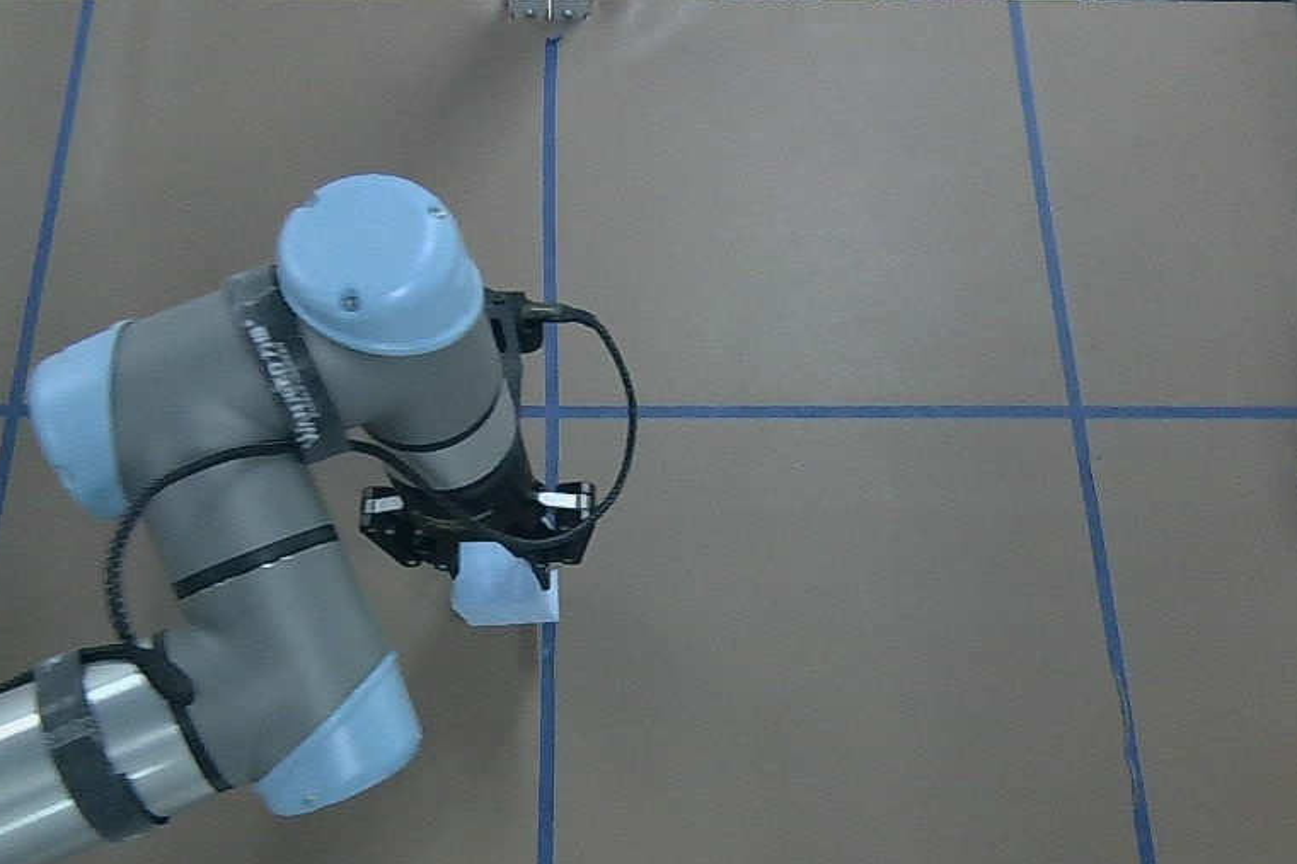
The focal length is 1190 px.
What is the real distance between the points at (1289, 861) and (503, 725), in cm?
53.0
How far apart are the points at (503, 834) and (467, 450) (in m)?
0.317
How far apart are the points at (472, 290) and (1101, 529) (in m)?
0.564
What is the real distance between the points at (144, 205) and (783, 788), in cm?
67.5
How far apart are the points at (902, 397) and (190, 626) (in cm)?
59.1
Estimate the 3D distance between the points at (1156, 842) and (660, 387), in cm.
46.7
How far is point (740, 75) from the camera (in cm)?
102.0
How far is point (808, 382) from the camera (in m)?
0.907
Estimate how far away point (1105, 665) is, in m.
0.832
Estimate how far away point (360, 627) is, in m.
0.516
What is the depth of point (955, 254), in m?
0.953
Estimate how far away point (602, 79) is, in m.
1.015
